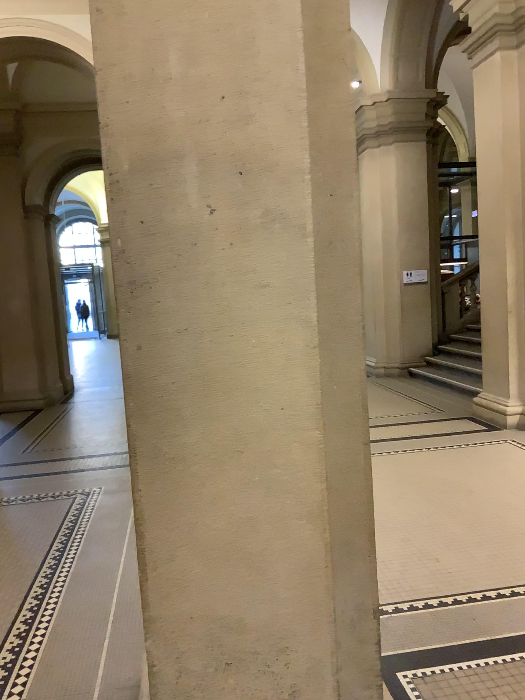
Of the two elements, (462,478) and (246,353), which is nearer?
(246,353)

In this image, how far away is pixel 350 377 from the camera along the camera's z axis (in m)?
1.77

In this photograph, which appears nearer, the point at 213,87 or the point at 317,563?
the point at 213,87

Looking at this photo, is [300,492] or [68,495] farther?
[68,495]

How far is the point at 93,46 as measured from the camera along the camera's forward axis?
1463mm

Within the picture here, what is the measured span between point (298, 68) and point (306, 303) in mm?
635

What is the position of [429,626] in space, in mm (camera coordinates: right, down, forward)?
(783, 1322, 2717)

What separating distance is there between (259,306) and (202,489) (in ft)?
1.71

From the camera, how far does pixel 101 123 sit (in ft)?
4.86

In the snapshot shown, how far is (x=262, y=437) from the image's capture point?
1.60 meters

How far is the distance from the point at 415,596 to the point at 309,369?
6.37 feet

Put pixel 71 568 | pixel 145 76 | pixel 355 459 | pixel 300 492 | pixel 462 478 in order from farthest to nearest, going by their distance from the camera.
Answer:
pixel 462 478 > pixel 71 568 > pixel 355 459 > pixel 300 492 > pixel 145 76

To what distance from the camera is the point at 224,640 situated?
1629 mm

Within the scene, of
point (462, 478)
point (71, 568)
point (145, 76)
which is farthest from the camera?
point (462, 478)

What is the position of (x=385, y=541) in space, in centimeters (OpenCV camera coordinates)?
(78, 125, 365)

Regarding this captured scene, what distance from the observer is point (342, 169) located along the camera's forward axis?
1.74m

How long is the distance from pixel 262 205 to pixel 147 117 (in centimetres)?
37

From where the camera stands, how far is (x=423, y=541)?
141 inches

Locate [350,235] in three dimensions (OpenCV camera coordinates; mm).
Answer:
(264, -319, 1735)

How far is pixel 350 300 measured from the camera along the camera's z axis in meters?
1.74

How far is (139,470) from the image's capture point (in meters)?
1.56

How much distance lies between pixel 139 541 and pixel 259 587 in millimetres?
363

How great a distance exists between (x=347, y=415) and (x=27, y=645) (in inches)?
81.8
